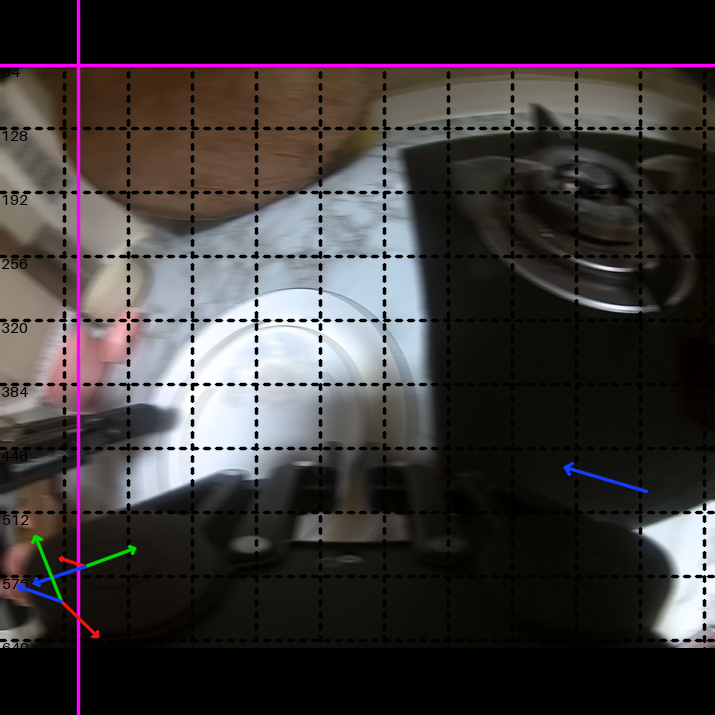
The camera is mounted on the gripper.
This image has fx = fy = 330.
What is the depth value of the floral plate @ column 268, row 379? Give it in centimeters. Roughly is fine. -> 23
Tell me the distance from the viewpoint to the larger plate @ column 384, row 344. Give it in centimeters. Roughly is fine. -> 17
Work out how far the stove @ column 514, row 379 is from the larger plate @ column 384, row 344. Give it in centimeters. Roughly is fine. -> 8
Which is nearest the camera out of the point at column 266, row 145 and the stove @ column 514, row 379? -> stove @ column 514, row 379
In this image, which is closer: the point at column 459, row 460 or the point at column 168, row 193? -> point at column 459, row 460
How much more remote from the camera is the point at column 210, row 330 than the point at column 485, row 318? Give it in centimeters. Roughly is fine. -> 5
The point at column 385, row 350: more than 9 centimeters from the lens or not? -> yes
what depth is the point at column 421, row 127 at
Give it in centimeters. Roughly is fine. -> 36
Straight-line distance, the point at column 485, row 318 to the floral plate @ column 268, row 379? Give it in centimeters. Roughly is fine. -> 15
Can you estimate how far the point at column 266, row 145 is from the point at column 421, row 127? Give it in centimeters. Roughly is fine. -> 22
